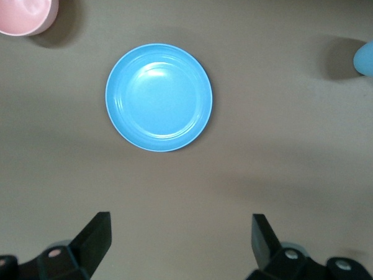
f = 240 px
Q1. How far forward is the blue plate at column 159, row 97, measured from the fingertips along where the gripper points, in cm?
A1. 31.2 cm

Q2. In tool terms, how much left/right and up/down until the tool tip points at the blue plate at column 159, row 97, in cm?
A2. Left: 6.3 cm; up: 9.0 cm

